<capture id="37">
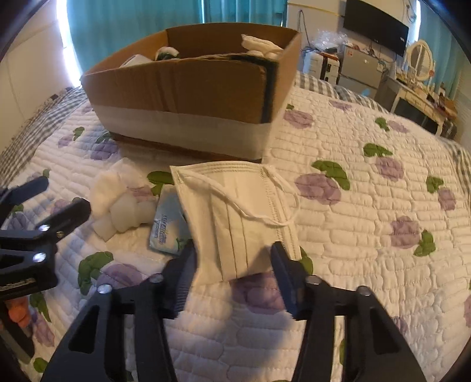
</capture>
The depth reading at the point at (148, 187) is 16.6 cm.
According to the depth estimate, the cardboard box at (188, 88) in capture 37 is 10.6 cm from the camera.
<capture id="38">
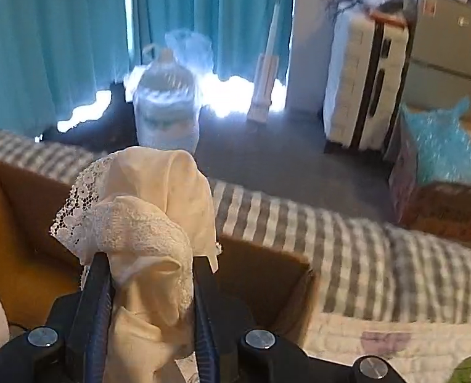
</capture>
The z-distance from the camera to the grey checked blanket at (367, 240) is 36.0 cm.
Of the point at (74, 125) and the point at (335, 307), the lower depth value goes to the point at (335, 307).
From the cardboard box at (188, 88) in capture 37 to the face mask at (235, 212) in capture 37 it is 9.1 cm.
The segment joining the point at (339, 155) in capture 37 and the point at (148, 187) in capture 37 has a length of 21.8 cm.
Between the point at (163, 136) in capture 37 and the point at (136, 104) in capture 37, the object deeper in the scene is the point at (163, 136) in capture 37.
